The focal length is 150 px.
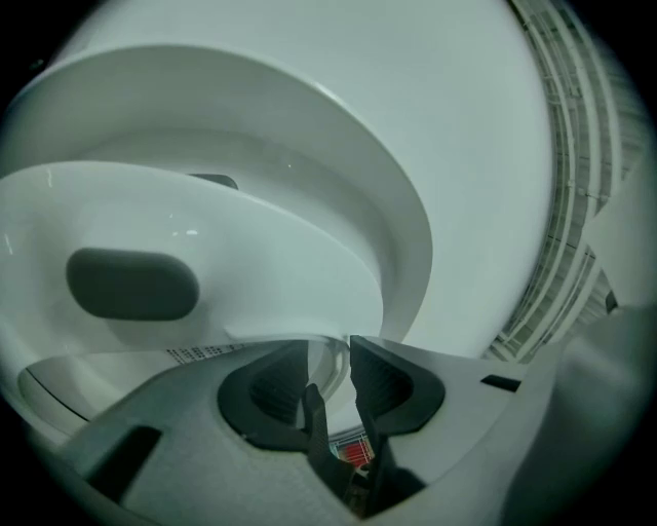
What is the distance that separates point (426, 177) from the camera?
0.136 meters

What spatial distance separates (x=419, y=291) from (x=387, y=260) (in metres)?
0.068

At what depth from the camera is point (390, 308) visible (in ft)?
0.631

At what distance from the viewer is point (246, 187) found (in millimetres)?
80

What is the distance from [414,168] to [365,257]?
0.330ft

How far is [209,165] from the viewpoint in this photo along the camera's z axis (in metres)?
0.076

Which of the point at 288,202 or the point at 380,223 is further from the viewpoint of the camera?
the point at 380,223

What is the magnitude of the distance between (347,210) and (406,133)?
10.0 cm

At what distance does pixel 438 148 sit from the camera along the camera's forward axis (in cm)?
12.7

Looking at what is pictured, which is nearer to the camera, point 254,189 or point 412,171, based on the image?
point 254,189

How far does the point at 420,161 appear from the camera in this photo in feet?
0.417

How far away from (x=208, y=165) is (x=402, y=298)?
0.751ft

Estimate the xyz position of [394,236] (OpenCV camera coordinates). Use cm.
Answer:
(6.1, -2.4, 13.9)

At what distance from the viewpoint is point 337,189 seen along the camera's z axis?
0.099 m

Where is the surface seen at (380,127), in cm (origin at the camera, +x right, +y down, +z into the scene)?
(4.3, -11.3, 10.3)

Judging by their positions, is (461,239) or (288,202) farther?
(461,239)

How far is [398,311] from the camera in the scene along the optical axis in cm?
19.4
